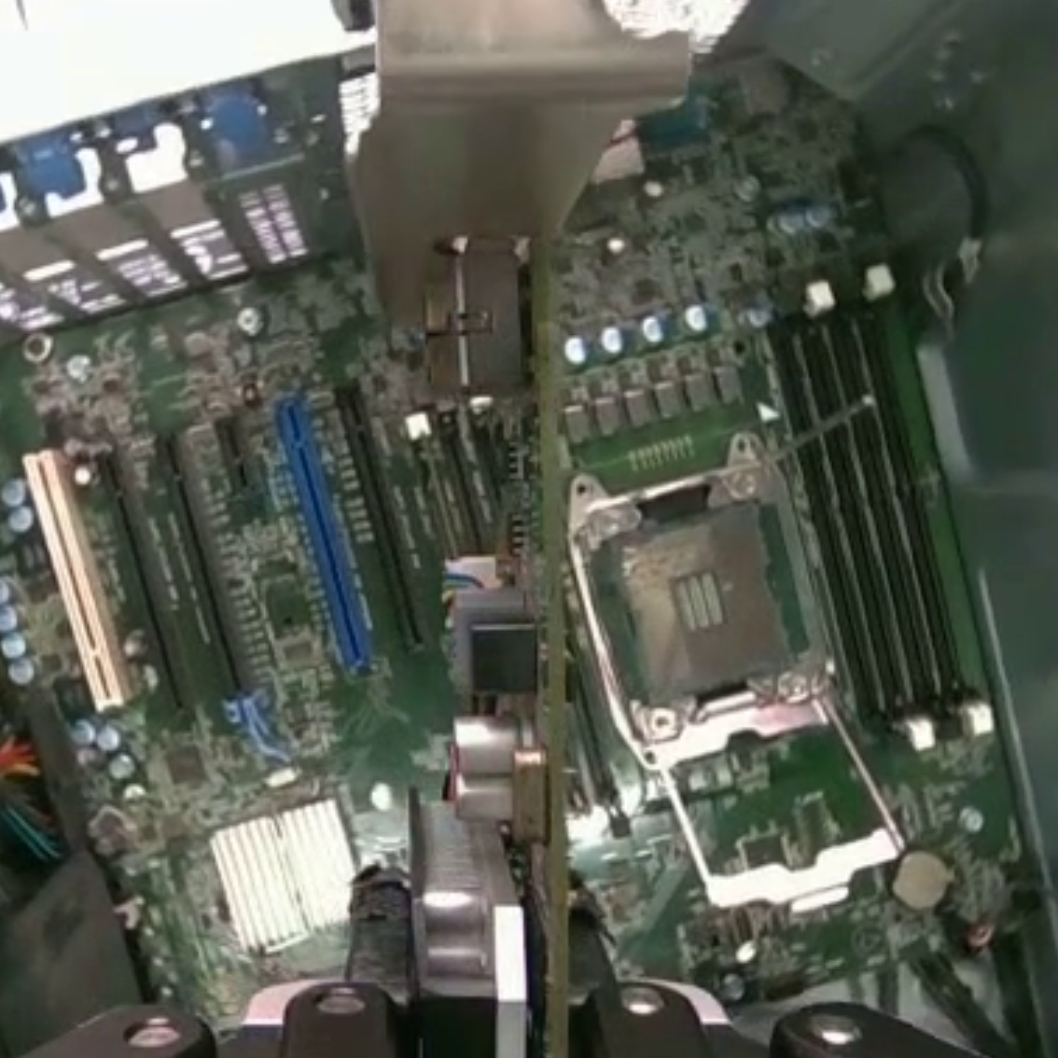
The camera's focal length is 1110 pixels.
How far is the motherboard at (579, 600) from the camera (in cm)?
37.4
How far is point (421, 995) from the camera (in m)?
0.112
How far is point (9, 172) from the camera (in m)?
0.249
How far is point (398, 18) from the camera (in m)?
0.090
